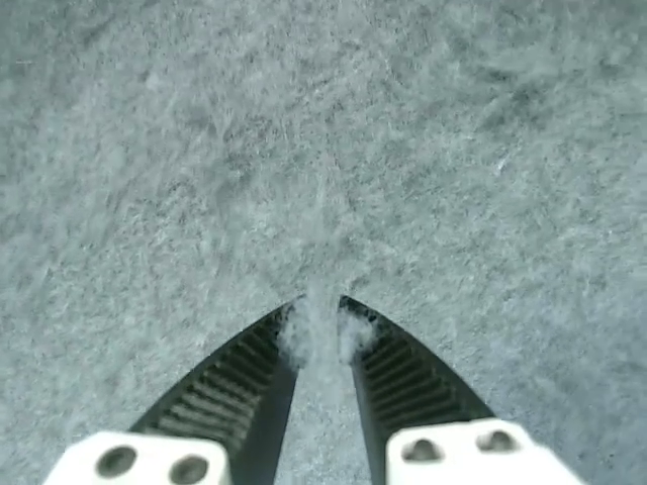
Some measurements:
**Okay, the spot at pixel x=408, y=468 versus the spot at pixel x=30, y=289: which one's closer to the camera? Tell me briefly.**
It looks like the spot at pixel x=408, y=468 is nearer.

**Is the spot at pixel x=211, y=420 more than 18cm from where the picture was taken?**
no

**How far away from the viewer does the spot at pixel x=403, y=121 sit? A rough figure will do. Tell me briefly.**
Close to 20cm.

**Depth check: is the spot at pixel x=31, y=461 in front of the spot at pixel x=184, y=40 from the camera's point of view?**
no

**camera to the spot at pixel x=234, y=197 distance pls
A rough figure will do. Tell me briefly.**
Around 22cm.

